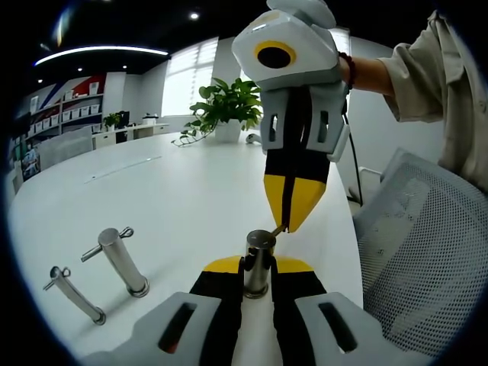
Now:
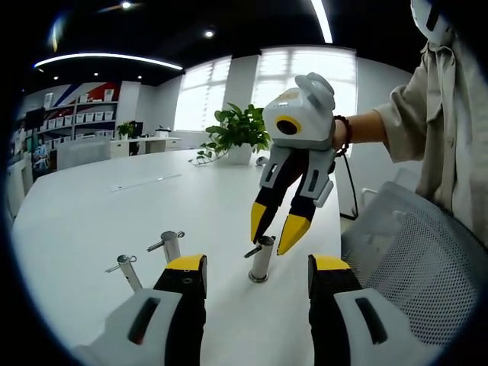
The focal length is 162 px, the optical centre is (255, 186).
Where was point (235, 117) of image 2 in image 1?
[221, 93]
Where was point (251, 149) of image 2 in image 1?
[240, 125]
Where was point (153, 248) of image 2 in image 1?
[88, 256]
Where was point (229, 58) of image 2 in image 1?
[215, 39]
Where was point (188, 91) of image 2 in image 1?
[175, 76]
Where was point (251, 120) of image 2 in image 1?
[239, 95]
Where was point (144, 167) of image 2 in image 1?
[124, 153]
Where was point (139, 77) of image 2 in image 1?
[124, 67]
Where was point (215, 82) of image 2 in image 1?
[202, 65]
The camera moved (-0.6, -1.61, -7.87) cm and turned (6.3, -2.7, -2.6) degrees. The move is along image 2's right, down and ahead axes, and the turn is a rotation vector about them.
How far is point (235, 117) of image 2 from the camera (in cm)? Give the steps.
Same point in image 1: (221, 93)
Lens distortion: too large to triangulate
Depth ≈ 87.4 cm
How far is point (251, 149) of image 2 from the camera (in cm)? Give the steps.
Same point in image 1: (240, 125)
Lens distortion: small
Without the rotation = (240, 125) rotated by (-6.3, 2.7, 2.6) degrees = (250, 144)
Disparity in y = 144 − 149 = -5 px, too small to triangulate
Depth ≈ 91.6 cm
